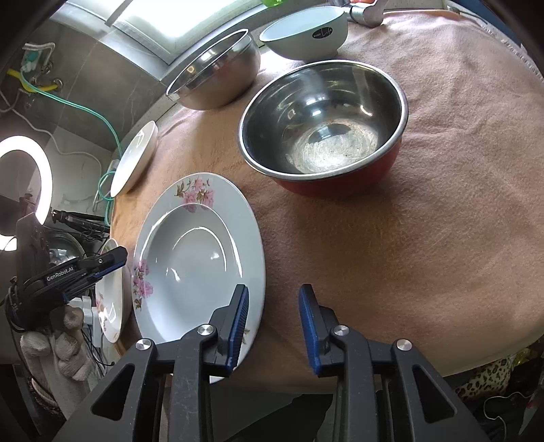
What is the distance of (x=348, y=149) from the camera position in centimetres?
14.1

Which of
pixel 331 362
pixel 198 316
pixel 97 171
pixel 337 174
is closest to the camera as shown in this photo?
pixel 331 362

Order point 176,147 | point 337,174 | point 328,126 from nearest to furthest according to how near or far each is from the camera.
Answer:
1. point 337,174
2. point 328,126
3. point 176,147

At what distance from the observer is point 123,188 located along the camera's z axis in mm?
309

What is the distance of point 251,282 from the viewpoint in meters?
0.137

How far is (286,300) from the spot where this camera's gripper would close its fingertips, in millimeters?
22

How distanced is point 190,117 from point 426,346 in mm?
413

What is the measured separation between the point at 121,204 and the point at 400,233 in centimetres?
47.5

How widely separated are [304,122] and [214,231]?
123mm

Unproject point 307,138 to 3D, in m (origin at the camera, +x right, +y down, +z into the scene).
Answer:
(0.028, -0.079, 0.155)

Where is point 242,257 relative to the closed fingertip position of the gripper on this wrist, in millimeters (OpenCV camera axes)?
(-22, -22, 17)

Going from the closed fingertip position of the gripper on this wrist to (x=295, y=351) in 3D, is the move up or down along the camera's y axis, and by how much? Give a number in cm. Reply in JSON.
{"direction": "down", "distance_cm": 4.6}

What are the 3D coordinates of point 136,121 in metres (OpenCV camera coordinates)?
(-0.427, -0.358, 0.480)

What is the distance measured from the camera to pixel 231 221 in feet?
0.521

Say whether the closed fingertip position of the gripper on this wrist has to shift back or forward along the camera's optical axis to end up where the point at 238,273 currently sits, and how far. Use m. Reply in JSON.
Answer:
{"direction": "forward", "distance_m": 0.026}

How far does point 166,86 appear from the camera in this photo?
0.400 metres

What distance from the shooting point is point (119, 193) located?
315 mm

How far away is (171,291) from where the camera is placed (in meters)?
0.203

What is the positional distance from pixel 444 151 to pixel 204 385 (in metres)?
0.195

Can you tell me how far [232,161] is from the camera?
0.683 feet

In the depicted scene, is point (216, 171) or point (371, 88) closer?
point (371, 88)

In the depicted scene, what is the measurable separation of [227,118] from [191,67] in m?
0.145

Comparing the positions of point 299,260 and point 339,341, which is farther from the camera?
point 299,260

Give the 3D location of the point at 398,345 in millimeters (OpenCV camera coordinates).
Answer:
(49, 43, 63)

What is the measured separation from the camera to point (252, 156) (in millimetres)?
122

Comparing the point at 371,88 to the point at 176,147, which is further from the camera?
the point at 176,147

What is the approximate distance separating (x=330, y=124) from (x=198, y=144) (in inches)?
7.14
